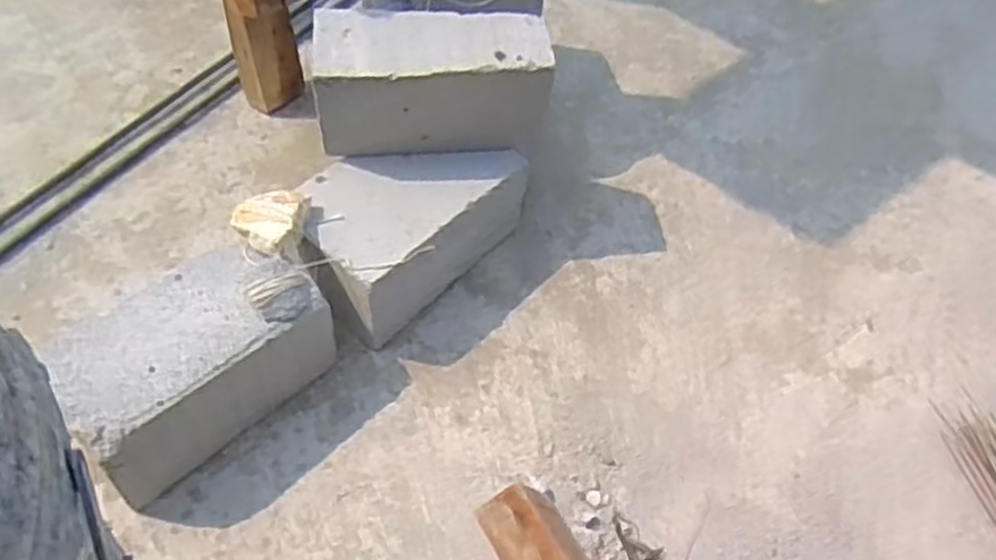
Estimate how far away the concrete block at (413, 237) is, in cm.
76.0
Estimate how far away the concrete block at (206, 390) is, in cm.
64.7
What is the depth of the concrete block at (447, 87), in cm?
72.3
